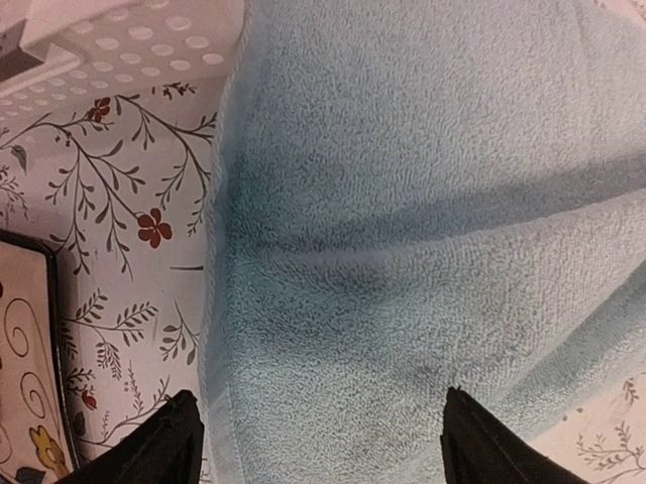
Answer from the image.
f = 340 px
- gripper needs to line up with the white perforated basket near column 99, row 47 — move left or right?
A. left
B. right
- A
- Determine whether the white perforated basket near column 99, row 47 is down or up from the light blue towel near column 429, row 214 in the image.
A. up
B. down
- A
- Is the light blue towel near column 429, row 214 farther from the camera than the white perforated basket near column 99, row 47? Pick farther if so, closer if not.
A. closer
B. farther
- B
